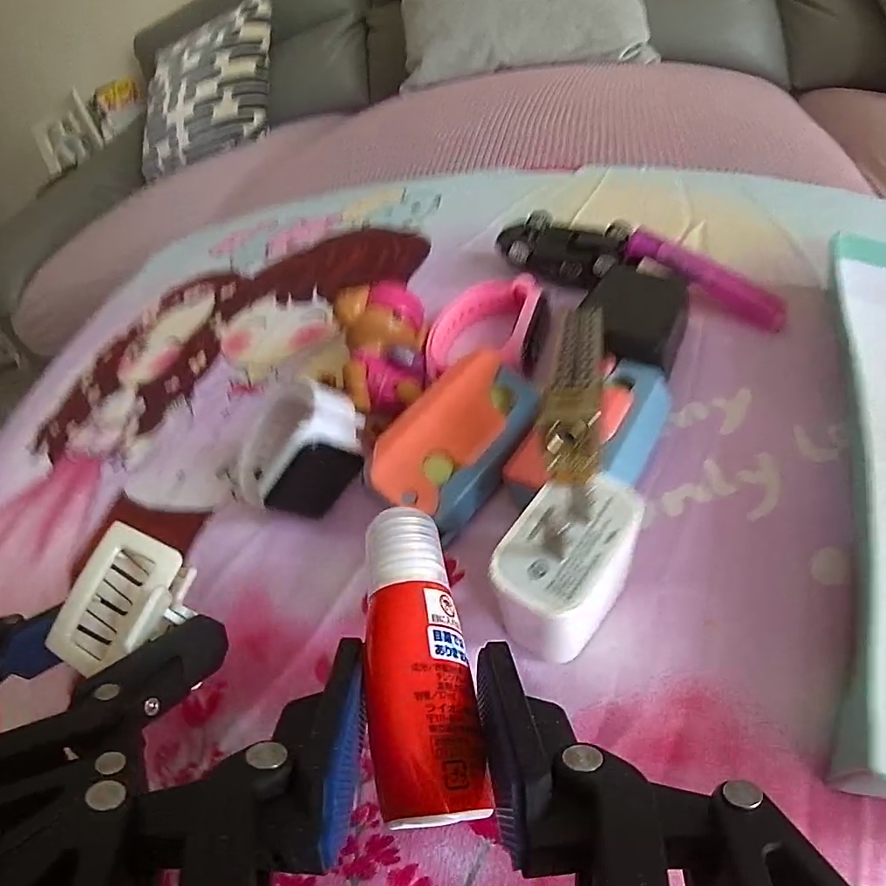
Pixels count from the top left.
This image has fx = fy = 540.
Reading this photo right to left, which comes first, the white wall charger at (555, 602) or the white ribbed cap at (405, 543)?
a: the white wall charger b: the white ribbed cap
Answer:
a: the white wall charger
With image rows numbered from the top starting at zero, is the row number of the white ribbed cap at (405, 543) larger than that of the black toy car?
a: yes b: no
Answer:
a: yes
In 'the black toy car is ___ the camera than the white wall charger', which phrase, closer to or farther from, would make the sentence right?
a: farther from b: closer to
Answer:
a: farther from
Flicking between left and right images of a stereo camera here, which would appear to jump more: the white wall charger or the black toy car?
a: the white wall charger b: the black toy car
Answer:
a: the white wall charger
To stop the white ribbed cap at (405, 543) from being pushed sideways into the black toy car, which side of the white ribbed cap at (405, 543) should a stopper go on, left or right, as the camera sees it?
a: left b: right
Answer:
b: right
